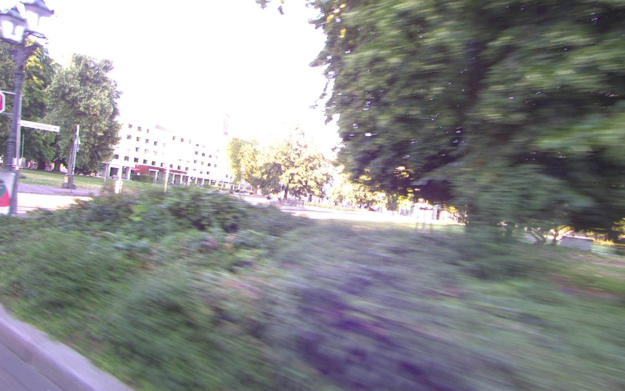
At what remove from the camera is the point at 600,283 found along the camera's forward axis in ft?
25.9

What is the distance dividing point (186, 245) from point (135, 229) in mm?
1188

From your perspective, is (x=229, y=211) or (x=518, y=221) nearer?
(x=518, y=221)

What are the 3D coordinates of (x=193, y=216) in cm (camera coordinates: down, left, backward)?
(35, 203, -601)

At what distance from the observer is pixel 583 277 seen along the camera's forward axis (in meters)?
8.64

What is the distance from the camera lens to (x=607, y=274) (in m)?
10.3

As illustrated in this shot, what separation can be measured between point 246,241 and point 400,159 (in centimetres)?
397

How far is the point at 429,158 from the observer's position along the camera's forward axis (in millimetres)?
7179

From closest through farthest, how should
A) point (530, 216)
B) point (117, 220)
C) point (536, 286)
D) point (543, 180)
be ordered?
1. point (536, 286)
2. point (530, 216)
3. point (543, 180)
4. point (117, 220)

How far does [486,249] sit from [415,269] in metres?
0.73

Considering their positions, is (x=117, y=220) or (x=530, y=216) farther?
(x=117, y=220)

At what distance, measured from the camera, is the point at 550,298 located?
3222 millimetres

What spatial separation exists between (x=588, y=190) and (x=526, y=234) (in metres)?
1.74

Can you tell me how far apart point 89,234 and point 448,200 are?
9.97m

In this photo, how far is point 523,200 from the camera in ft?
14.2

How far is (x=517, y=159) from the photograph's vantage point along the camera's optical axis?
15.2 feet

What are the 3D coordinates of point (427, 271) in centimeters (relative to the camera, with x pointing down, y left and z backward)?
(77, -121, -373)

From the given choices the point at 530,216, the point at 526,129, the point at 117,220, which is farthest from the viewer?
the point at 117,220

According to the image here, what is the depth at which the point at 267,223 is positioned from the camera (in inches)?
247

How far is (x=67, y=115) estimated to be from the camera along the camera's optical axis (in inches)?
986

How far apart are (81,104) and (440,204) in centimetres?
2434

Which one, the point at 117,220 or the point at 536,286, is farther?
the point at 117,220

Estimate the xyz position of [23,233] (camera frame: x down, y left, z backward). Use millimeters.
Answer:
(559, 4369, -5317)
